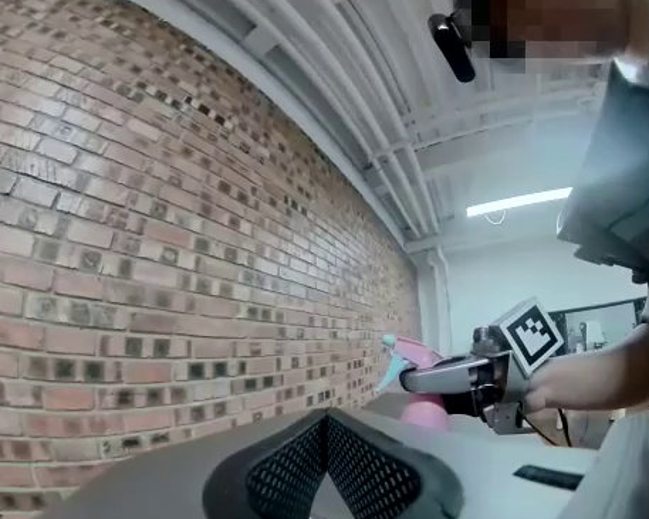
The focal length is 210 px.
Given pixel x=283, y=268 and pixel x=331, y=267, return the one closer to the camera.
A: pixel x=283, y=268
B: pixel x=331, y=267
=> A: pixel x=283, y=268
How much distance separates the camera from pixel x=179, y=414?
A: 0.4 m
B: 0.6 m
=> A: 0.4 m
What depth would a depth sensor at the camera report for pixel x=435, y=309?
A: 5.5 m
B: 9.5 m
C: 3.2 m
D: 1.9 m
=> C: 3.2 m
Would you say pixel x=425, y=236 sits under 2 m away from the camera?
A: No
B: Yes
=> A: No
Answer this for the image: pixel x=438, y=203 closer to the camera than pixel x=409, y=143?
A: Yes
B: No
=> B: No
